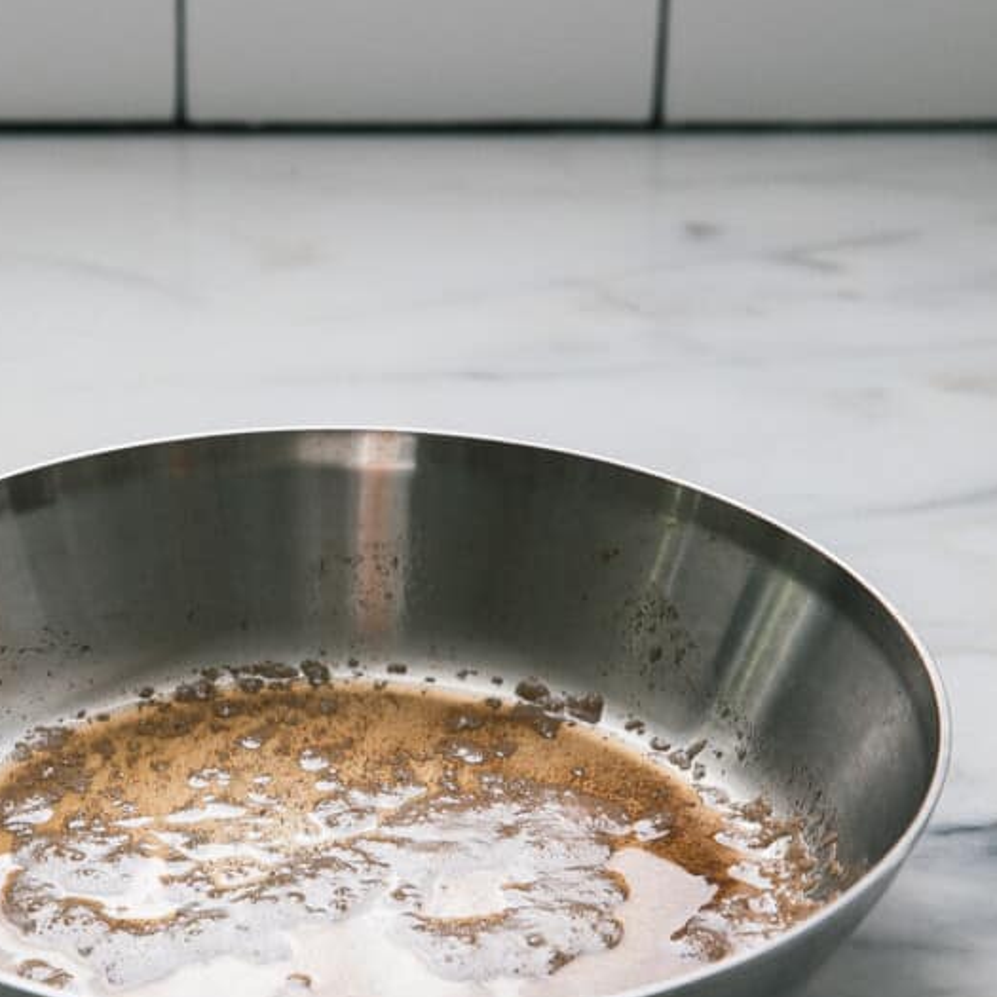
measured depth of the white subway tile located at 424,12:
117 cm.
